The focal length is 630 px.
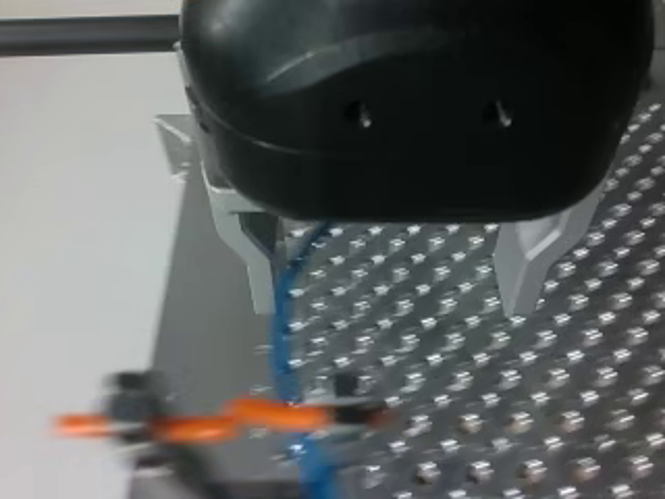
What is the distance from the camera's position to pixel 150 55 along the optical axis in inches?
20.36

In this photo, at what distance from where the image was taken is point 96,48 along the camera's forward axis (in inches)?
21.05

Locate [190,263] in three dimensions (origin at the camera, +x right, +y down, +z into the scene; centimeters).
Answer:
(-7.1, 0.7, 31.5)

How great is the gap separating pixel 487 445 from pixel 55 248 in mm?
248

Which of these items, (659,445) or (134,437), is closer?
(134,437)

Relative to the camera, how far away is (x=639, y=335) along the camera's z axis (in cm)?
27.7

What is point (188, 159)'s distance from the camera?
1.310 feet

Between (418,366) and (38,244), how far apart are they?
0.221 meters

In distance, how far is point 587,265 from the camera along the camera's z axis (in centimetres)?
30.4

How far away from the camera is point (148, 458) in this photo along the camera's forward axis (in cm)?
7.9

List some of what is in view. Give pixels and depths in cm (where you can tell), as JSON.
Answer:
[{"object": "cable", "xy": [283, 321]}, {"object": "connector", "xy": [348, 412], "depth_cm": 7.4}]

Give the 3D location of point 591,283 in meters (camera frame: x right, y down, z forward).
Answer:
(0.123, 0.016, 0.298)

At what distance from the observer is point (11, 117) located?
439 mm

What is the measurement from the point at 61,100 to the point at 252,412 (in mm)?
432

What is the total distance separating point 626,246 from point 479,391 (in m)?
0.117

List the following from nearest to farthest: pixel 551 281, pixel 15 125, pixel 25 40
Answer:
1. pixel 551 281
2. pixel 15 125
3. pixel 25 40

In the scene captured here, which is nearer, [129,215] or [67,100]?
[129,215]

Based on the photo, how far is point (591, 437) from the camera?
9.55 inches
